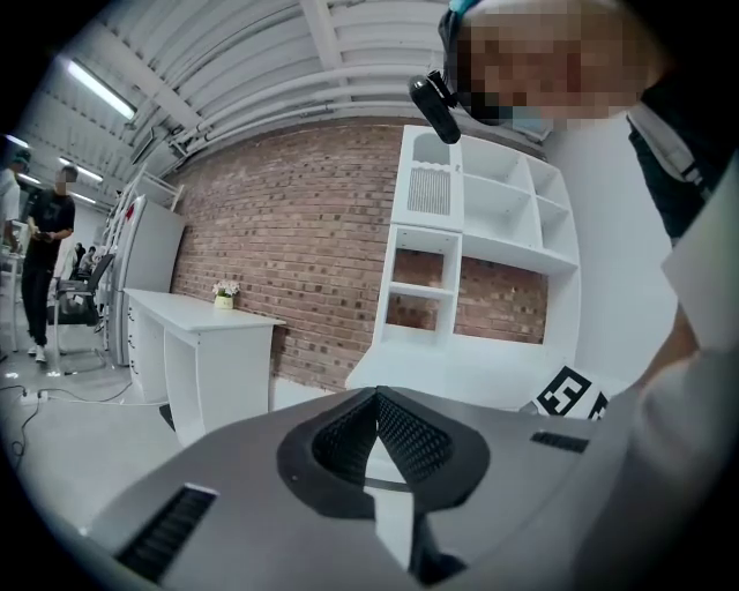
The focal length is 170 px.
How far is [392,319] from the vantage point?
36.80 inches

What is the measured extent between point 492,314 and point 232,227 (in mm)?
1943

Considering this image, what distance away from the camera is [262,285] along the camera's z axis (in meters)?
1.046

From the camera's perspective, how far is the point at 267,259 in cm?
105.9

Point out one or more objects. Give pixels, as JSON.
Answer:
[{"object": "white desk", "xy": [191, 336]}]

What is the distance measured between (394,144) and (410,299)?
1.138 metres

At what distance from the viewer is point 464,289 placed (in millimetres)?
902

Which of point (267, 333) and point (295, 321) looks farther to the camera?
point (295, 321)

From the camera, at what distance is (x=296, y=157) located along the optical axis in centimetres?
112.0

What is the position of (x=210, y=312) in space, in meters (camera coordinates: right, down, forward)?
(-0.854, 0.086, 0.727)

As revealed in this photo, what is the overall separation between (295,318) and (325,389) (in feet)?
1.533

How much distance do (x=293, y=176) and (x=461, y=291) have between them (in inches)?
55.84

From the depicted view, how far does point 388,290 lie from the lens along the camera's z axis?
661 mm

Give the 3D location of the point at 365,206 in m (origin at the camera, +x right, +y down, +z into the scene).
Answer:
(-0.037, -0.563, 1.009)

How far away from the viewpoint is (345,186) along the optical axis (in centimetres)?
103.8

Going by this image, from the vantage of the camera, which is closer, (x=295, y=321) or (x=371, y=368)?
(x=371, y=368)

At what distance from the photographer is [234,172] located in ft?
3.953
